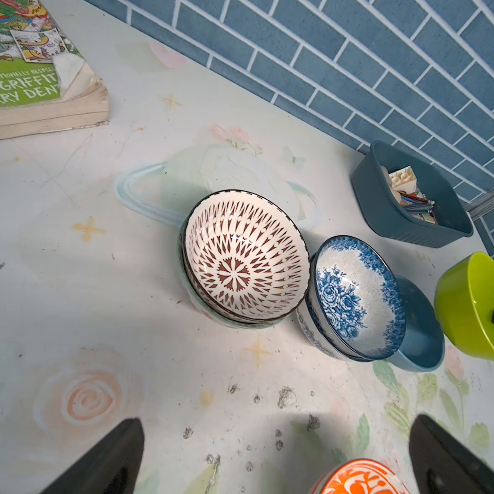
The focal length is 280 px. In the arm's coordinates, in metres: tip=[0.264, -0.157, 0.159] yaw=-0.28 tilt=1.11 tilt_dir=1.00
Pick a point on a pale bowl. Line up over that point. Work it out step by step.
Pale bowl: pixel (226, 321)
Where the gripper would land: (171, 438)
Offset right in the picture ≈ 0.014 m
Offset up in the picture ≈ 0.070 m
Picture right, in the arm's axes = (cos(yaw), sin(yaw)) = (cos(-0.28), sin(-0.28)) = (0.961, -0.276)
Picture up, in the arm's axes = (-sin(yaw), cos(yaw)) = (0.276, 0.961)
Move = offset right × picture right + offset up × picture up = 0.014 × (0.961, -0.276) + 0.070 × (0.276, 0.961) = (0.033, 0.063) m
Goal = tip + move = (0.264, -0.157) + (0.033, 0.063) = (0.297, -0.094) m
Distance to move = √(0.033² + 0.063²) = 0.071 m
Already lined up (within 0.02 m)? 0.071 ≥ 0.02, so no
